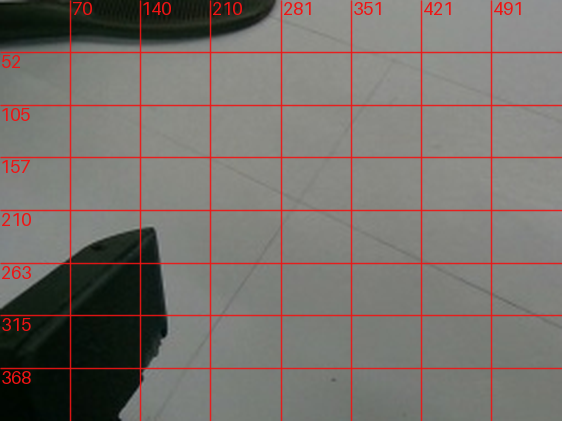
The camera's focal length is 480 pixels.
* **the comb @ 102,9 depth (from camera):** 283 millimetres.
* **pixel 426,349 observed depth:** 175 millimetres.
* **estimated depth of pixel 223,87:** 253 millimetres.
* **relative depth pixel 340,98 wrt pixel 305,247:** 33 millimetres.
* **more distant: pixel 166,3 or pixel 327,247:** Pixel 166,3.
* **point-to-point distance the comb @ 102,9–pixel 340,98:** 146 millimetres.
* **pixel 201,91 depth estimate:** 254 millimetres.
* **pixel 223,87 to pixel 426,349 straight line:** 162 millimetres.
